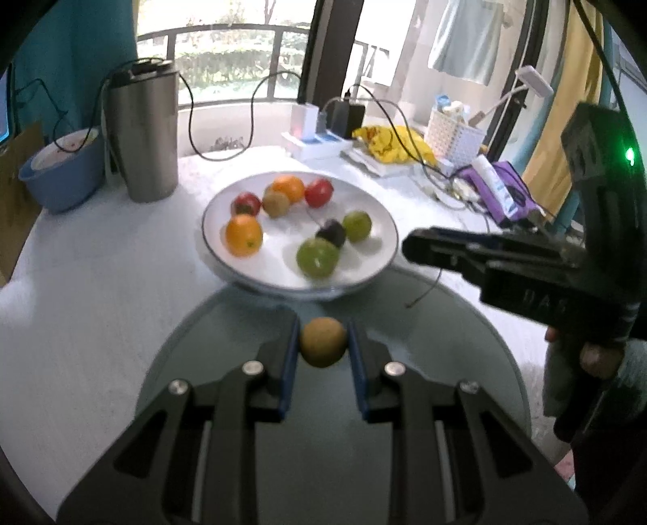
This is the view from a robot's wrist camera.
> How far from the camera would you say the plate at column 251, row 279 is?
15.7 cm
